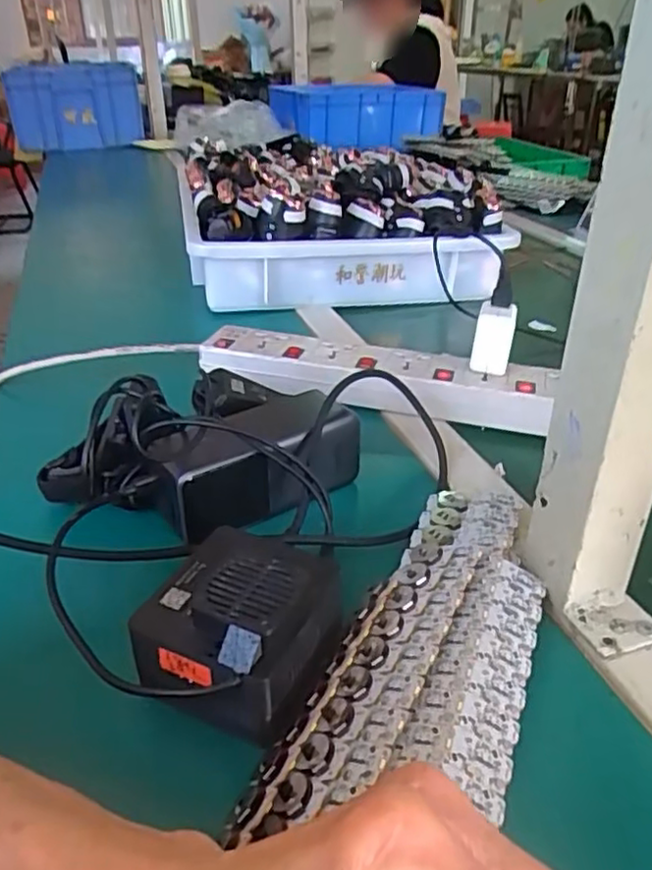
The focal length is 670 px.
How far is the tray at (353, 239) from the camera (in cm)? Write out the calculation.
Edges: (184, 233), (519, 233)
Real size ≈ 40.3 cm
Size in the image = 519 - 184 = 335 px
Distance = focal length · real size / size in the image = 670 · 40.3 / 335 = 80.6 cm
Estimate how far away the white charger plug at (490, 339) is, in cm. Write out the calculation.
Edges: (499, 307), (486, 375)
Real size ≈ 5.4 cm
Size in the image = √((499 - 486)² + (375 - 307)²) = 69 px
Distance = focal length · real size / size in the image = 670 · 5.4 / 69 = 52.4 cm
